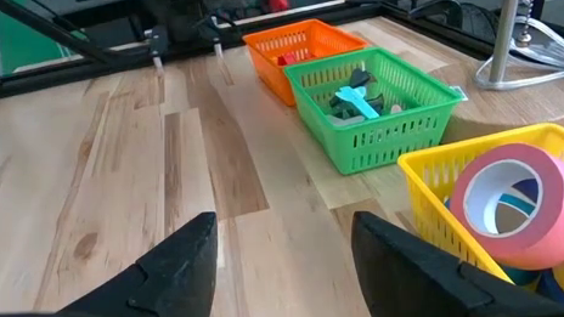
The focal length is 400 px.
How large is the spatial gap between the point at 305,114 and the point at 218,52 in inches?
12.78

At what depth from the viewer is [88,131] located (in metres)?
0.487

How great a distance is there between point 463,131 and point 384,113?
0.304 ft

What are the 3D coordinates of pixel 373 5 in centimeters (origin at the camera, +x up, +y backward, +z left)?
(28.7, -74.8, -17.0)

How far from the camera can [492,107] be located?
353 mm

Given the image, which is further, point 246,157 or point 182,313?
point 246,157

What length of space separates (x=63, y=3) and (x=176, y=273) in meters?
1.201

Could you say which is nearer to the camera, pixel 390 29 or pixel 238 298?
pixel 238 298

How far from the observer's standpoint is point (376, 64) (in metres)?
0.443

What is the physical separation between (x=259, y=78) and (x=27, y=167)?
31.6cm

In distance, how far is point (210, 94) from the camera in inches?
21.10

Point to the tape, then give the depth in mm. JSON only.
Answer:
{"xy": [519, 204], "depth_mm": 245}

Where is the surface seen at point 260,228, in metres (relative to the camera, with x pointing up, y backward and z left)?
(-0.055, -0.307, 0.017)

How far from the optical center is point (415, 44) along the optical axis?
594mm

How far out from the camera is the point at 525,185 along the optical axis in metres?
0.233

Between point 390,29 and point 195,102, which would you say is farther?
point 390,29

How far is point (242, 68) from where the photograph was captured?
0.599 m

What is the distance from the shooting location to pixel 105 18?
3.338ft
